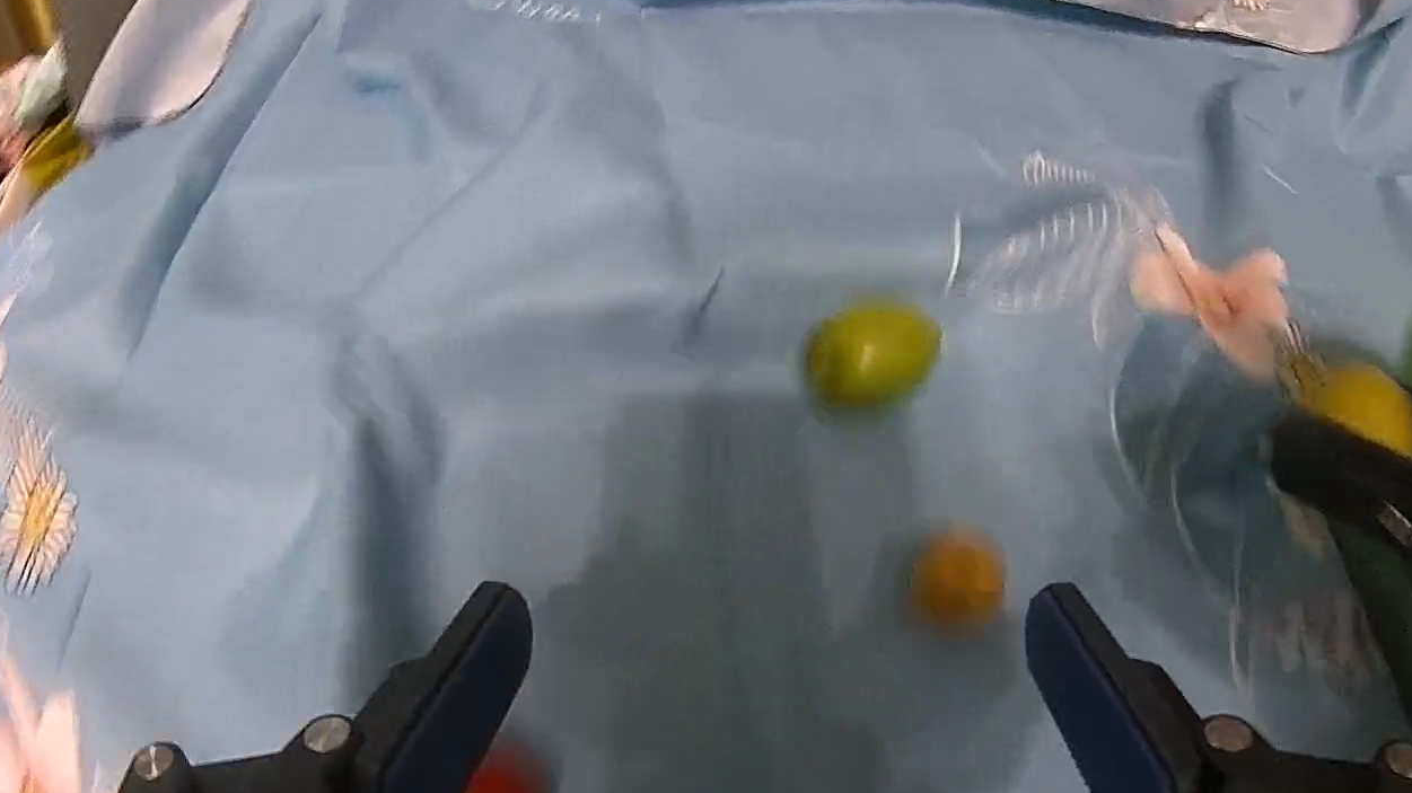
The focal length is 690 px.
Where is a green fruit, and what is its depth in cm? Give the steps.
Location: (870, 352)
Opposite edges: (805, 354), (938, 354)
Size in pixels = 938 - 805 = 133 px
Physical size ≈ 4.2 cm
Depth = focal length × physical size / size in pixels = 690 × 4.2 / 133 = 21.8 cm
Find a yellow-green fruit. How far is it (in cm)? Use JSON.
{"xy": [1359, 397], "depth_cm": 12.2}
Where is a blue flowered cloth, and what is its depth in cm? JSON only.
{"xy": [493, 174], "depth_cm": 22.3}
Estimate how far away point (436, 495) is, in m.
0.18
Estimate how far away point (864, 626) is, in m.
0.18
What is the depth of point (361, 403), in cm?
16.4
